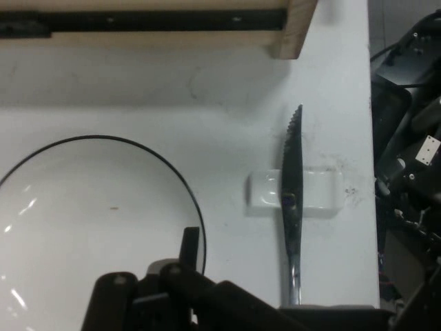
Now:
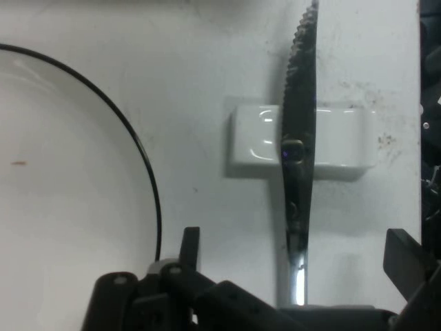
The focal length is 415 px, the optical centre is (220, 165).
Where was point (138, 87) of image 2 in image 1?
[189, 158]
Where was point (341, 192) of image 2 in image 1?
[323, 226]
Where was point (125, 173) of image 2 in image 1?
[181, 214]
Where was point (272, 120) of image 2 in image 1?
[275, 179]
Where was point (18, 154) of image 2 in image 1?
[113, 203]
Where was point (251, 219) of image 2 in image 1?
[263, 244]
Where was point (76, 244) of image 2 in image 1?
[150, 261]
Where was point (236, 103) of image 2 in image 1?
[252, 168]
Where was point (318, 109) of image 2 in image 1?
[305, 171]
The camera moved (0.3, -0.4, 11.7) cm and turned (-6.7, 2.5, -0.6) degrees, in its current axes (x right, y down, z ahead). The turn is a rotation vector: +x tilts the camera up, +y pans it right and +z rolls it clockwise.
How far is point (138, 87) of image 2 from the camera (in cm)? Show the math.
Match in image 1: (189, 158)
Lens distortion: small
Without the rotation = (189, 158) rotated by (6.7, -2.5, 0.6) degrees = (171, 109)
Parallax in x = 171 - 138 = 33 px
Pixels from centre = 171 - 220 = -49 px
Depth = (focal length * move right - pixels from centre * move ahead) / parallax = (415 * 0.3 - (-49) * 11.7) / 33 = (124.5 - (-573.3)) / 33 = 697.8 / 33 = 21.1 cm
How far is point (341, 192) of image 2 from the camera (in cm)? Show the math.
Match in image 1: (323, 226)
Lens distortion: small
Without the rotation = (323, 226) rotated by (6.7, -2.5, 0.6) degrees = (303, 178)
Parallax in x = 303 - 341 = -38 px
Pixels from centre = 303 - 220 = 83 px
Depth = (focal length * move right - pixels from centre * move ahead) / parallax = (415 * 0.3 - 83 * 11.7) / (-38) = (124.5 - 971.1) / (-38) = -846.6 / (-38) = 22.3 cm
